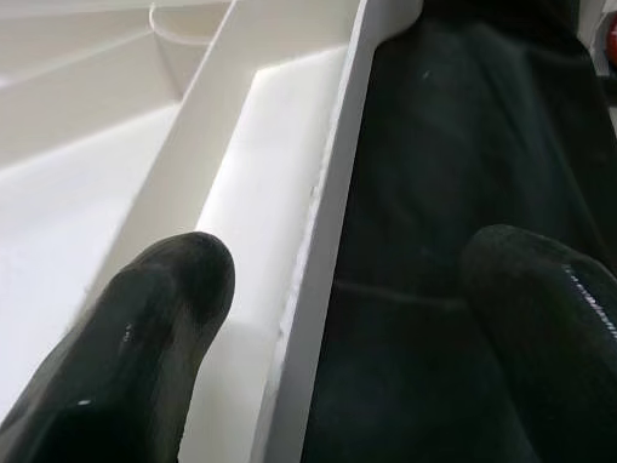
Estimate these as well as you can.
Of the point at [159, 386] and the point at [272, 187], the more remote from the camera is the point at [272, 187].
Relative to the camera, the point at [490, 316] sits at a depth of 8.8cm.
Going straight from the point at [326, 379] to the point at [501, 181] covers 8.4cm.
